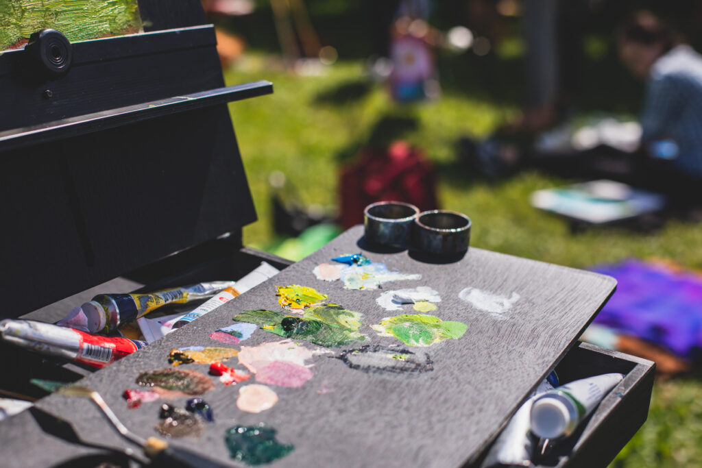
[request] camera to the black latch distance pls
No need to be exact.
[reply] 627 millimeters
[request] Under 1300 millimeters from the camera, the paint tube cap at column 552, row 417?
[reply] yes
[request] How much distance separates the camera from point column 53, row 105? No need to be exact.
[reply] 642 millimeters
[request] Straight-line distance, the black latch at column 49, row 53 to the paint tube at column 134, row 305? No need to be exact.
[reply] 173 millimeters
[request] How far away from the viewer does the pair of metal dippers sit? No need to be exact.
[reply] 722 millimeters
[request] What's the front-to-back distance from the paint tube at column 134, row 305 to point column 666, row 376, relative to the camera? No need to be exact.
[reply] 387 millimeters
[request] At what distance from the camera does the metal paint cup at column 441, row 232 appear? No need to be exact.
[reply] 705 millimeters
